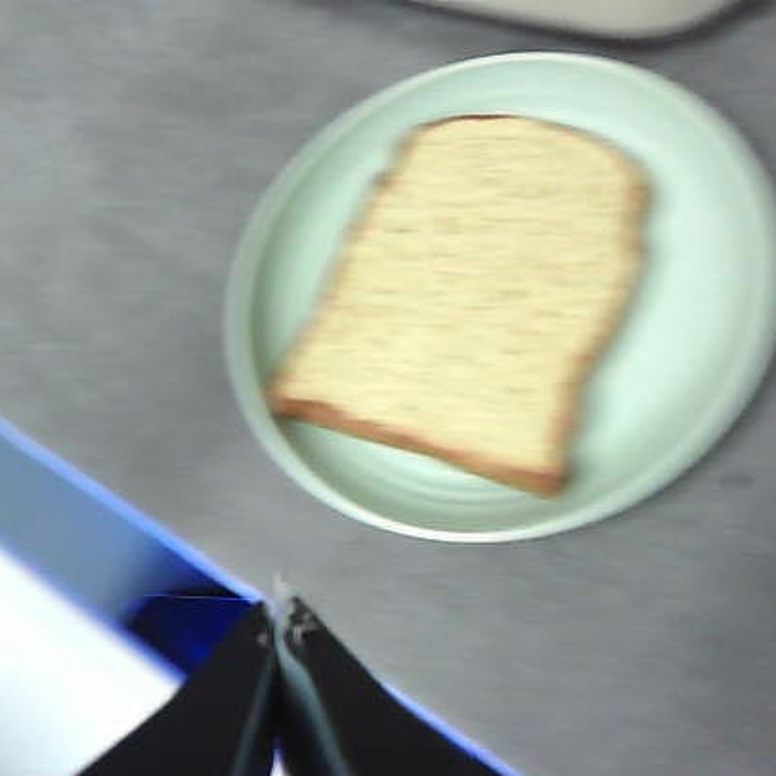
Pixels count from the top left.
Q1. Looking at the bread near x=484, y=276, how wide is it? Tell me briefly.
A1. 4 inches or so.

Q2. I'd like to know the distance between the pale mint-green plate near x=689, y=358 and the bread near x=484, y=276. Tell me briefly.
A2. 3 inches

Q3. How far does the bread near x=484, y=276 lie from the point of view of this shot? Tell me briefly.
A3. The depth is 13 inches.

